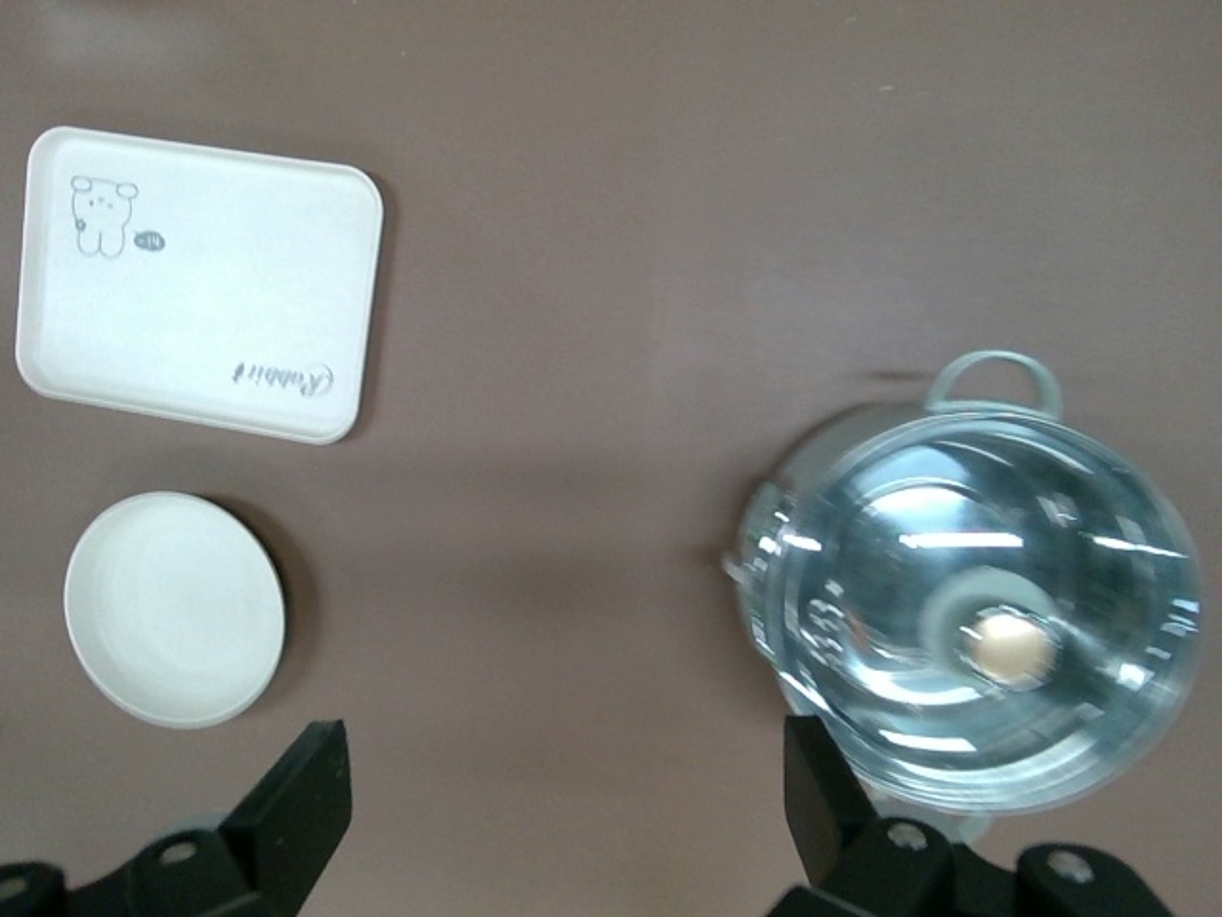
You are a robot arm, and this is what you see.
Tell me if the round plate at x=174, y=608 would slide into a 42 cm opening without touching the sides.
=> Yes
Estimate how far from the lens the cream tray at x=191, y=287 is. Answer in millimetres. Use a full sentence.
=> Seen from the camera, the cream tray at x=191, y=287 lies at a depth of 590 mm.
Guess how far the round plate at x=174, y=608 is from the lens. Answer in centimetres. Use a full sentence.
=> From where the picture was taken, the round plate at x=174, y=608 is about 62.5 cm away.
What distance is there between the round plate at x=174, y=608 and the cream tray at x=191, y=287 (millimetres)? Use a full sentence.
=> The vector from the round plate at x=174, y=608 to the cream tray at x=191, y=287 has a length of 270 mm.
